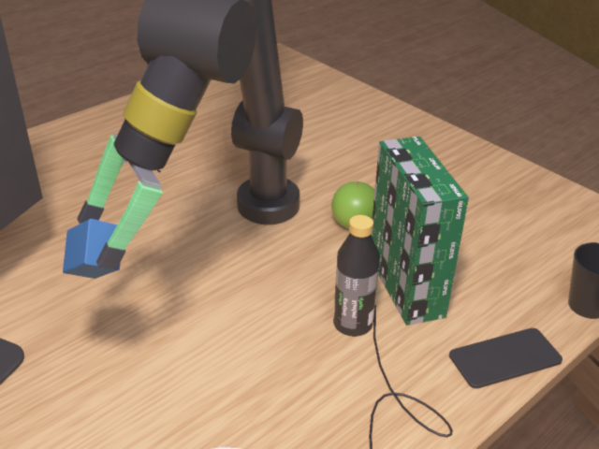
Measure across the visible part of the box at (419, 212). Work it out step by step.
Actual size ≈ 25.8 cm
Edge pixels: (409, 325), (426, 144)
Apparent size = √((426 − 409)² + (325 − 144)²) = 182 px
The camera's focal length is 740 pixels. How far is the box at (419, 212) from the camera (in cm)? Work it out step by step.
Distance from the camera = focal length × actual size / apparent size = 740 × 25.8 / 182 = 104.9 cm
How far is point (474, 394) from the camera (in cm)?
96.1
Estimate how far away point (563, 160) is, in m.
3.203
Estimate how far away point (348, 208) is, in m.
1.193
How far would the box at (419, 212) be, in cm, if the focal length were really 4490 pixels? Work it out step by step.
Distance from the camera = focal length × actual size / apparent size = 4490 × 25.8 / 182 = 636.5 cm
